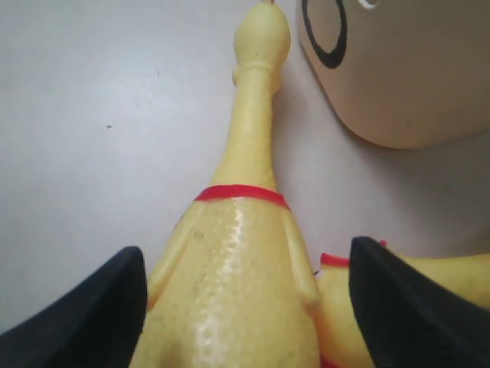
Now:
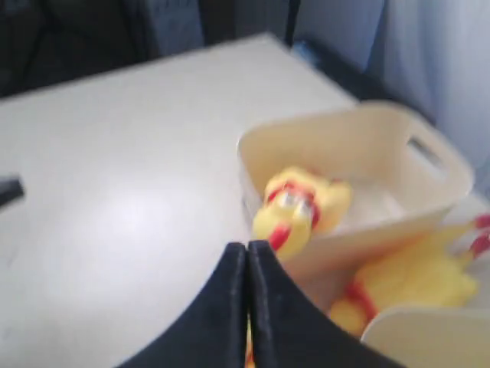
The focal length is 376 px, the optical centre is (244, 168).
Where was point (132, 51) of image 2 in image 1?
out of view
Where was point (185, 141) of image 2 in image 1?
out of view
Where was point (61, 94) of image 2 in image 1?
out of view
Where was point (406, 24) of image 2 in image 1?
out of view
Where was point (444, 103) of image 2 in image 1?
out of view
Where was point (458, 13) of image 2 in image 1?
out of view
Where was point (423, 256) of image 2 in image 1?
out of view
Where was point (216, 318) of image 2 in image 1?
on the gripper
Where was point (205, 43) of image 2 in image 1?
out of view
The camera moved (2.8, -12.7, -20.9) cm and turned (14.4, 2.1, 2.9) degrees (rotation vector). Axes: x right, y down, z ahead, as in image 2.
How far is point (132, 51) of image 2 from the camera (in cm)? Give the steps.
Same point in image 1: out of view, so can't triangulate
Estimated depth ≈ 177.3 cm
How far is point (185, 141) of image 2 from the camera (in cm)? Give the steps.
Same point in image 1: out of view, so can't triangulate
Estimated depth ≈ 65.3 cm
